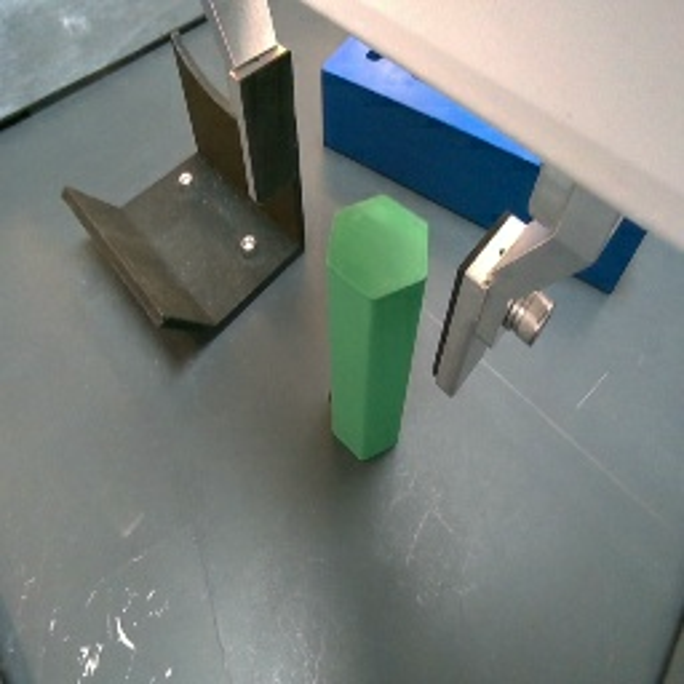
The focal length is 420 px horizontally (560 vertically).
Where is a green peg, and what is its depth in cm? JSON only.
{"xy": [372, 327], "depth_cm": 15.2}
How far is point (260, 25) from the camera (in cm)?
12.0
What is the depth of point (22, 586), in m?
0.197
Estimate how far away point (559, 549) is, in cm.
20.0
